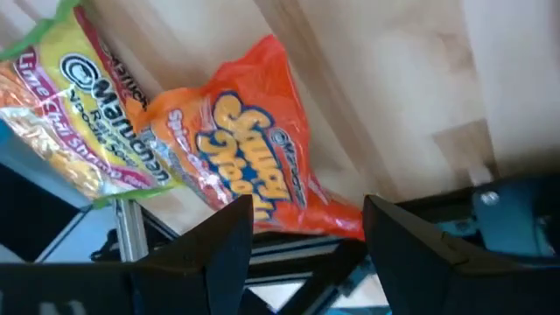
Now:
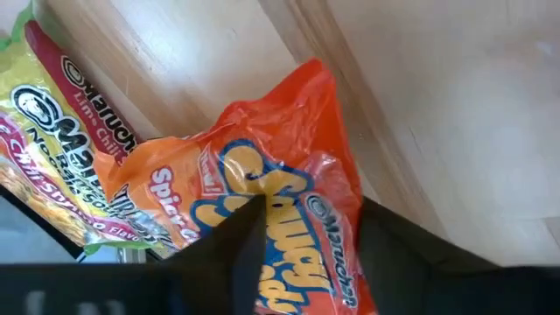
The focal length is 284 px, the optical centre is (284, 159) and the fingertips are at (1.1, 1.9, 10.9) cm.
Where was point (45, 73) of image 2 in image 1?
[88, 44]
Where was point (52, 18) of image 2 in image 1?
[89, 3]
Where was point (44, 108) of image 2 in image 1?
[87, 71]
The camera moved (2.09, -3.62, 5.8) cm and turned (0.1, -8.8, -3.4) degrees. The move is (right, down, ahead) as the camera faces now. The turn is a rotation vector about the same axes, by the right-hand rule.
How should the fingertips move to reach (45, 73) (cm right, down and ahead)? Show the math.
Match in image 1: (88, 44)
Lens distortion: small
Corrected for the turn = (88, 44) rotated by (-0.1, 8.8, 3.4) degrees = (153, 45)
Shift in x = 153 - 45 = 108 px
Pixels from centre = 153 - 284 = -131 px
Depth = (focal length * move right - pixels from centre * move ahead) / shift = (284 * 2.09 - (-131) * 5.8) / 108 = (593.56 - (-759.8)) / 108 = 1353.36 / 108 = 12.5 cm
Right of the camera: about -10.8 cm
Down from the camera: about -3.8 cm
From the fingertips = (right, down, depth) - fingertips = (-10.8, -3.8, 12.5) - (1.1, 1.9, 10.9) = (-11.9, -5.7, 1.6) cm
Between the fingers? no
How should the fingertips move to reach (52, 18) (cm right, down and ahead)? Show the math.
Match in image 1: (89, 3)
Lens distortion: small
Corrected for the turn = (89, 3) rotated by (-0.1, 8.8, 3.4) degrees = (156, 7)
Shift in x = 156 - 52 = 104 px
Pixels from centre = 156 - 284 = -128 px
Depth = (focal length * move right - pixels from centre * move ahead) / shift = (284 * 2.09 - (-128) * 5.8) / 104 = (593.56 - (-742.4)) / 104 = 1335.96 / 104 = 12.8 cm
Right of the camera: about -10.7 cm
Down from the camera: about -6.4 cm
From the fingertips = (right, down, depth) - fingertips = (-10.7, -6.4, 12.8) - (1.1, 1.9, 10.9) = (-11.8, -8.3, 1.9) cm
Between the fingers? no
